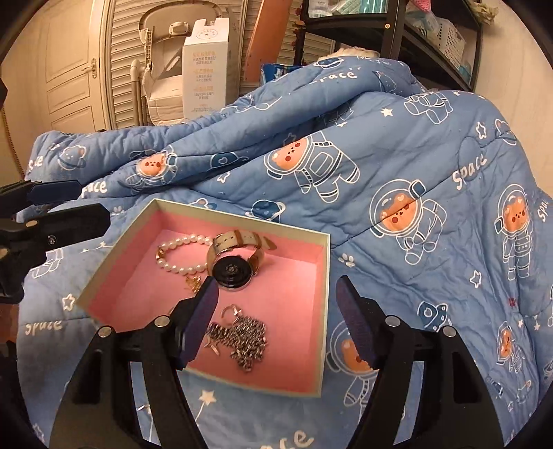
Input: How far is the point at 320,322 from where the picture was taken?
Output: Depth: 14.7 cm.
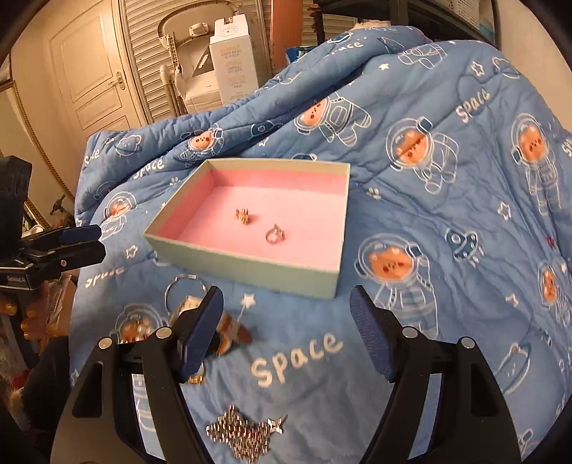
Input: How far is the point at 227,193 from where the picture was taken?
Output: Depth: 31.0 cm.
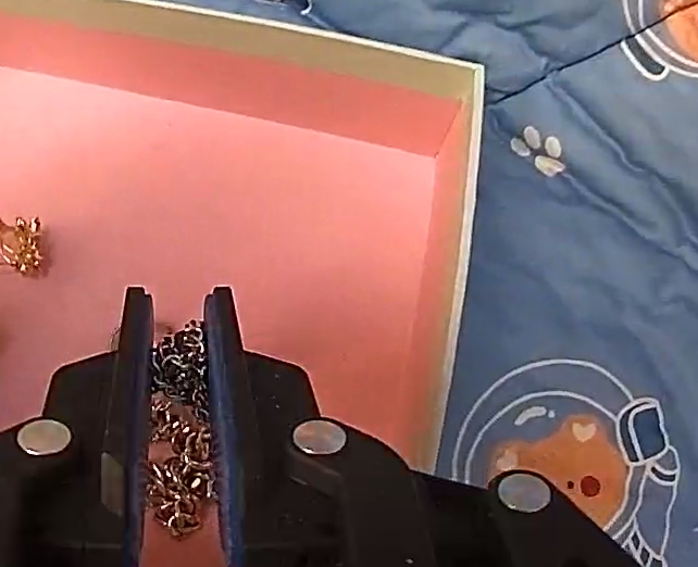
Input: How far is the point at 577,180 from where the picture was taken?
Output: Depth: 22.1 cm.
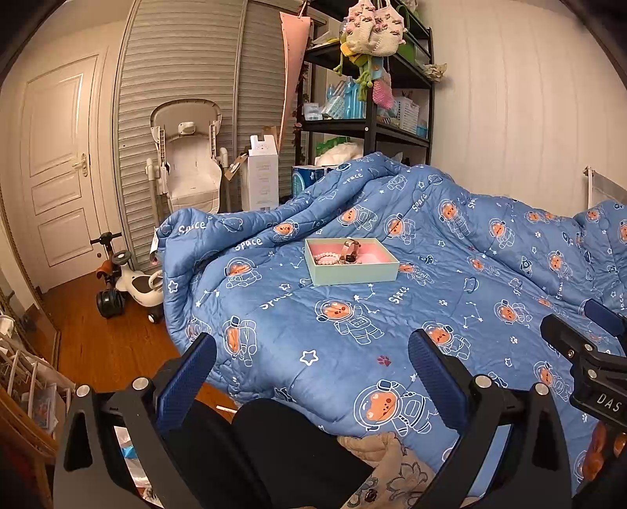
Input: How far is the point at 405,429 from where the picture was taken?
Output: Depth: 22.7 cm.
